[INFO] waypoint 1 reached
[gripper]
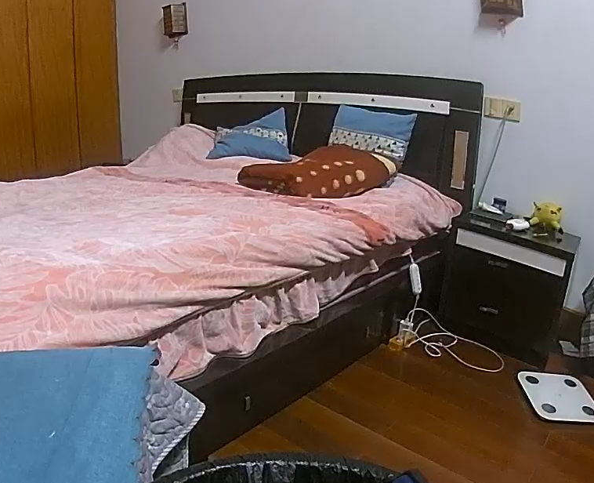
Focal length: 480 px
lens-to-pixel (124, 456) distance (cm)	42
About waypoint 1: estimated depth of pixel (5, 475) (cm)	35
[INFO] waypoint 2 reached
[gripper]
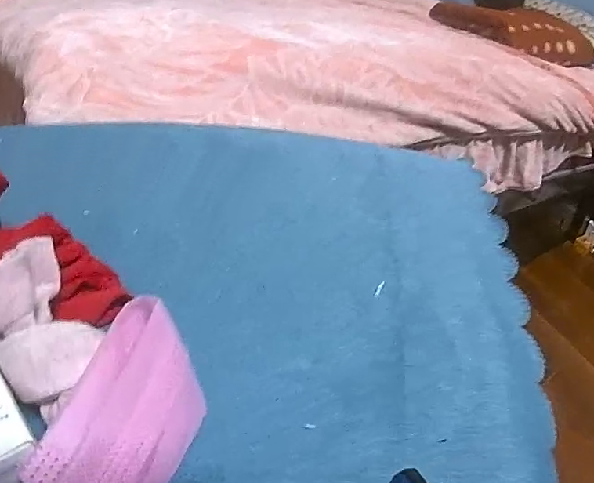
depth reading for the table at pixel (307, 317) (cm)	21
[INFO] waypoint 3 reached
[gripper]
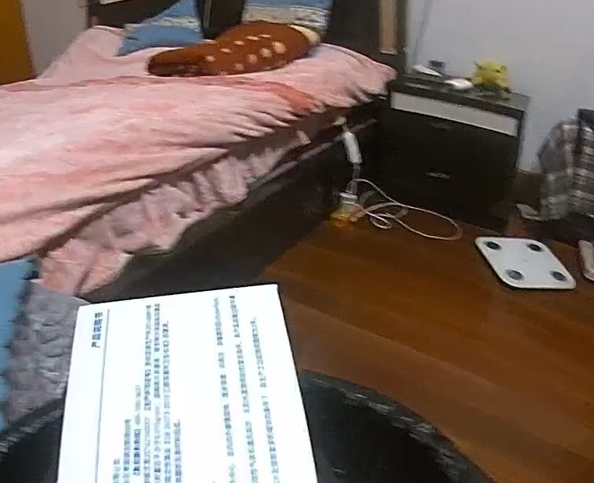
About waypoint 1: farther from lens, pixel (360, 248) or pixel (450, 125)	pixel (450, 125)
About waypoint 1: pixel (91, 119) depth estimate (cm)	341
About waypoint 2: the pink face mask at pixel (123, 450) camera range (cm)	11
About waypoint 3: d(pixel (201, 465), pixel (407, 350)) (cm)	107
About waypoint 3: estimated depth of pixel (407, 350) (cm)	110
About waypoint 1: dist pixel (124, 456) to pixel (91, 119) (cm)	350
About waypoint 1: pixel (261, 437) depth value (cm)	118
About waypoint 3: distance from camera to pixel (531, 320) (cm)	122
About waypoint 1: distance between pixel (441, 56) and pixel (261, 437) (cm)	182
